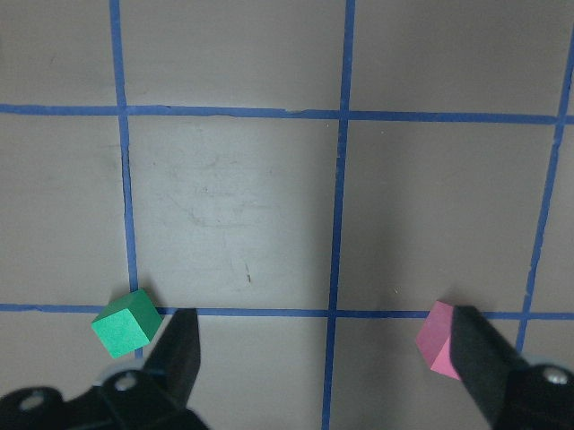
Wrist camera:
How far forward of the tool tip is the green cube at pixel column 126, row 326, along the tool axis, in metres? About 0.271 m, forward only.
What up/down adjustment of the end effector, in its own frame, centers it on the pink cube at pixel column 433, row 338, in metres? Move the gripper 0.173 m down.
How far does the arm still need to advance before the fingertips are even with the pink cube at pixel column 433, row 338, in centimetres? I'd say 30.6 cm.
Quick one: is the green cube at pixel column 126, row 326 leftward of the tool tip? Yes
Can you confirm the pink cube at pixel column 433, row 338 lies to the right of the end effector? Yes
